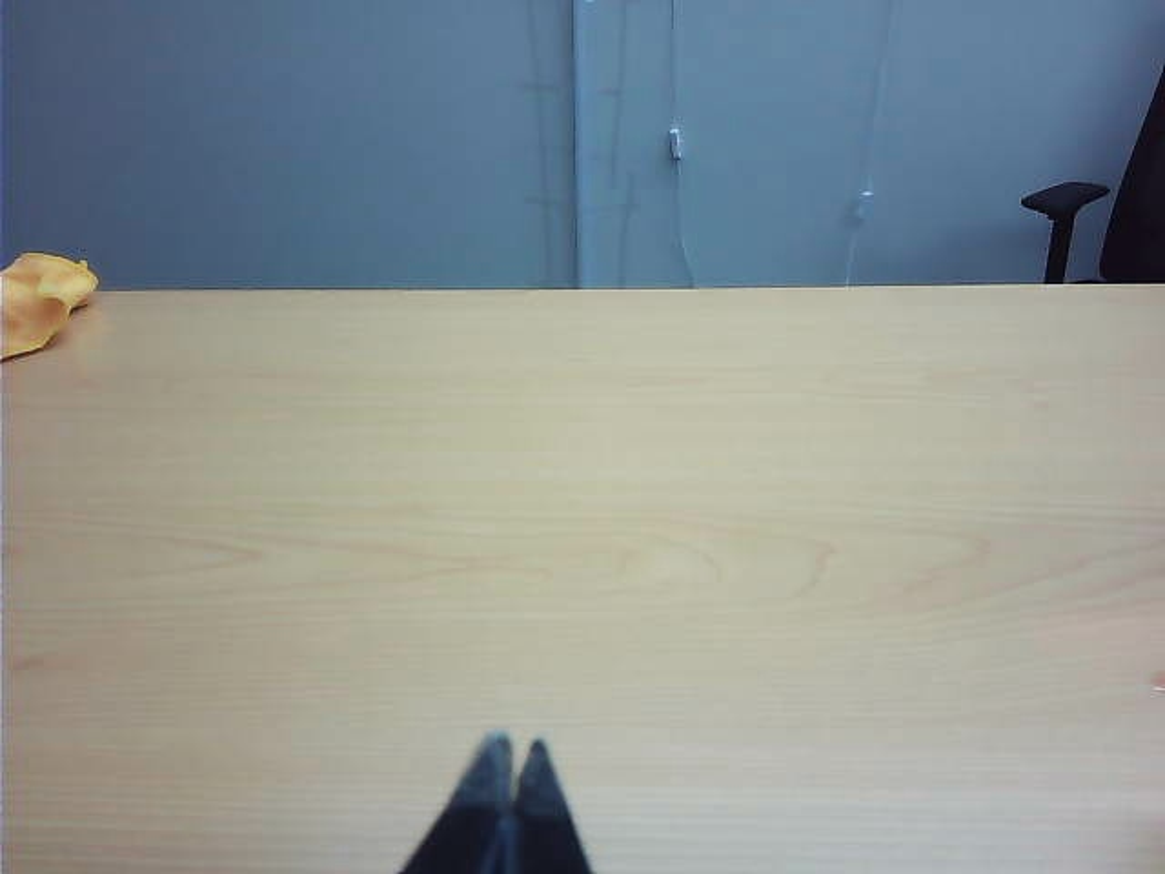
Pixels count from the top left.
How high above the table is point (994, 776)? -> It's 0.0 centimeters up.
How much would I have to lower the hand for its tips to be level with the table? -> The drop is 15.2 centimeters.
